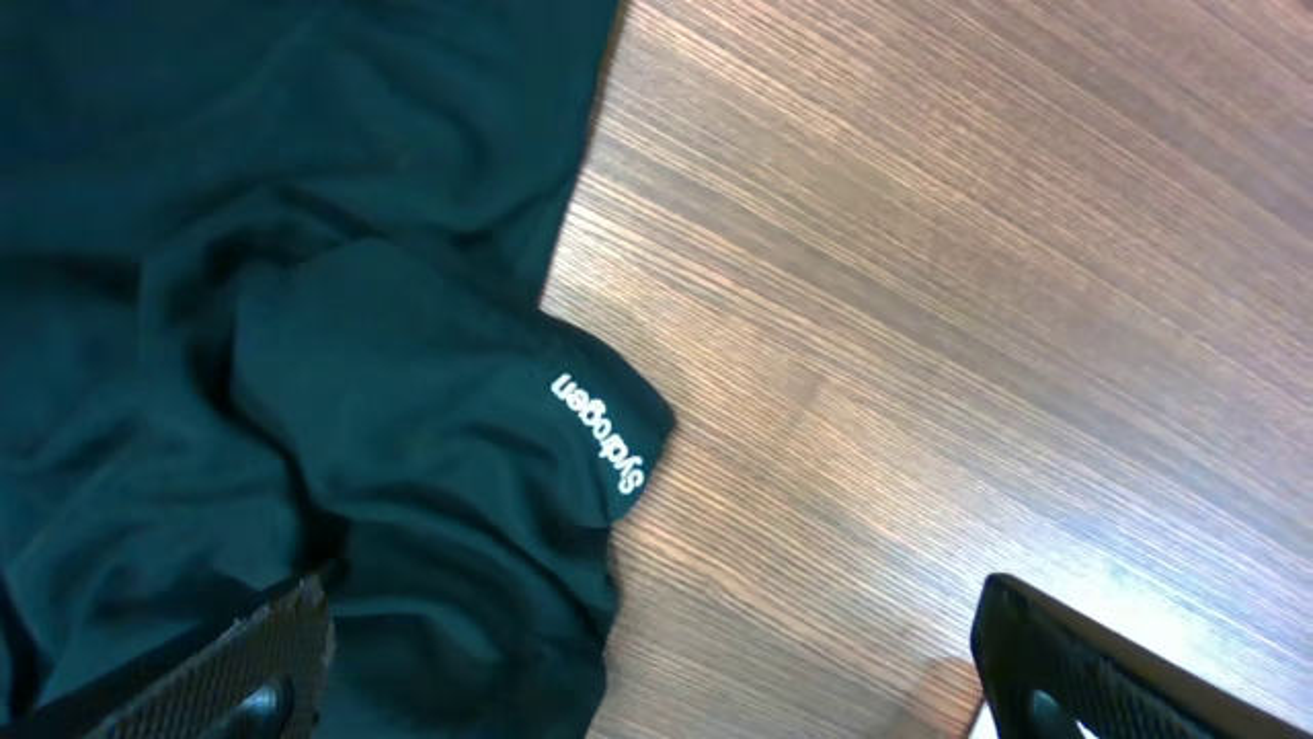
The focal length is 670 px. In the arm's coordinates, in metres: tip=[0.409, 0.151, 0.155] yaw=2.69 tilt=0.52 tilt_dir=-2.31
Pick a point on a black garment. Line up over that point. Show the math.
Black garment: pixel (290, 163)
Where the gripper would land: (592, 483)
Error right in the image: about -0.105 m
Error up in the image: about 0.109 m
Image right, in the arm's axes = (cos(yaw), sin(yaw)) = (cos(2.69), sin(2.69)) = (-0.900, 0.436)
Image up, in the arm's axes = (-sin(yaw), cos(yaw)) = (-0.436, -0.900)
Move = error right * image right + error up * image up = -0.105 * (-0.900, 0.436) + 0.109 * (-0.436, -0.900) = (0.047, -0.144) m
Goal = tip + move = (0.409, 0.151) + (0.047, -0.144) = (0.456, 0.007) m
Distance to move = sqrt(0.047^2 + (-0.144)^2) = 0.151 m
Lined up before the move (within 0.02 m)? 0.151 >= 0.02, so no
